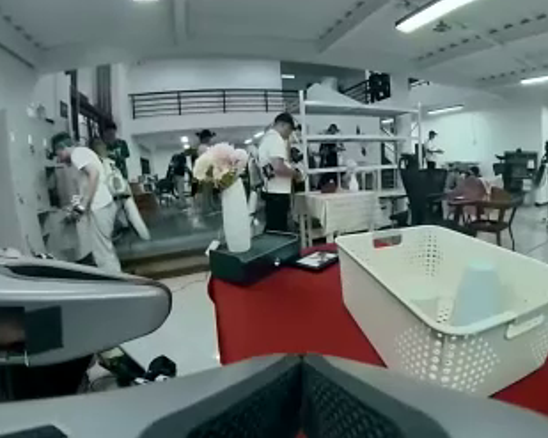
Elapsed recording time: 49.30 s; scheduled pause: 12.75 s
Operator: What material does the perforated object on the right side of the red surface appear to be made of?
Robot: White plastic
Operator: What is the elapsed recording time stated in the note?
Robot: 49.30 s
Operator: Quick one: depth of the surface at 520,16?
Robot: about 1.931 metres
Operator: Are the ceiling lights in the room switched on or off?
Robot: The ceiling lights are switched on.
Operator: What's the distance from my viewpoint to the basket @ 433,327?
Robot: about 0.207 metres
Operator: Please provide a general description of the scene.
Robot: The photo shows a large indoor space with white walls, a railed upper level and several people standing or working in the background. In the foreground, a red surface holds a white perforated basket, a dark green box and a white vase of pale flowers. Grey and black parts of the robotic equipment are visible along the left and lower edges.
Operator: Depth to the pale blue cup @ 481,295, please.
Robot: about 0.342 metres
